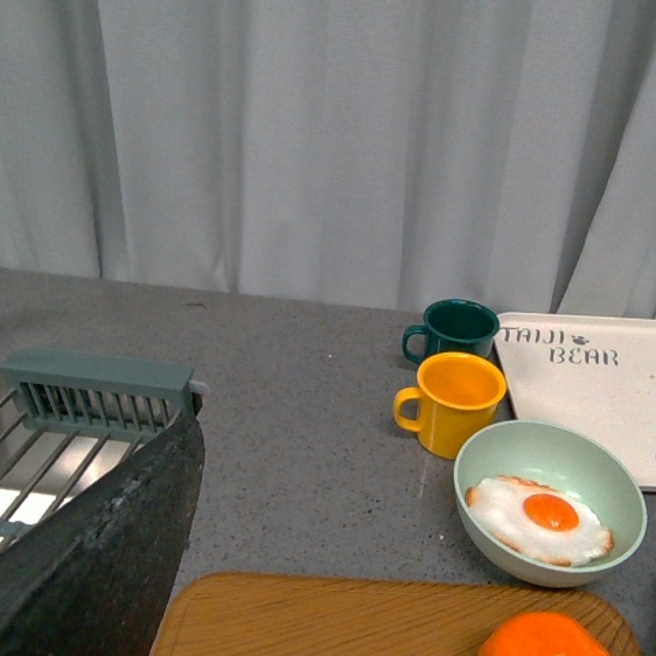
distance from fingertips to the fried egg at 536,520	33.5 cm
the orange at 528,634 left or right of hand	right
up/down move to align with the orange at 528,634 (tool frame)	21.7 cm down
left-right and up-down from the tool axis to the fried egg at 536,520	10.7 cm right and 24.9 cm down
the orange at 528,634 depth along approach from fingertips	9.2 cm
